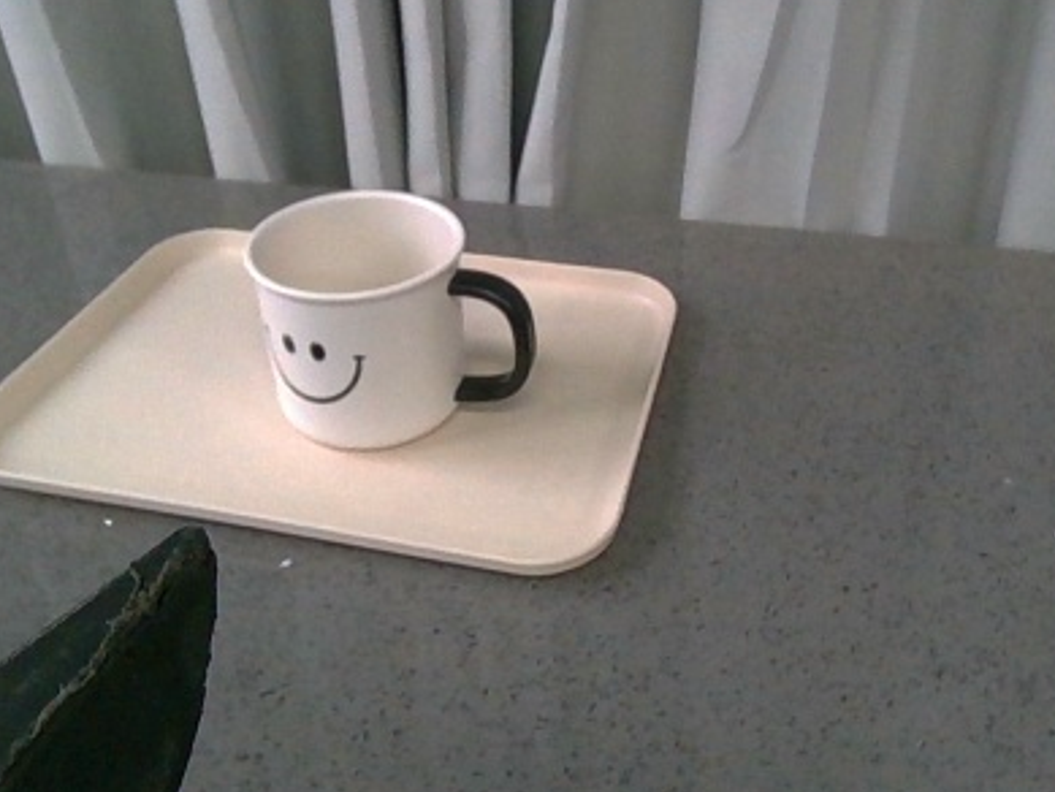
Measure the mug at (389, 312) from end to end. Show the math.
Real span ~ 10.8 cm
Edge pixels: (266, 342), (512, 283)
Span in the image = sqrt((512 - 266)**2 + (342 - 283)**2) = 253 px
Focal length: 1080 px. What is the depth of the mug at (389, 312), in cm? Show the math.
Distance from the camera = focal length * real span / span in the image = 1080 * 10.8 / 253 = 46.1 cm
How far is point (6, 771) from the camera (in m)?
0.068
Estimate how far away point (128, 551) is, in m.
0.438
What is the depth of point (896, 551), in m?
0.435
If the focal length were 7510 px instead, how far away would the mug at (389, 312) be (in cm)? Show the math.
Distance from the camera = focal length * real span / span in the image = 7510 * 10.8 / 253 = 320.6 cm
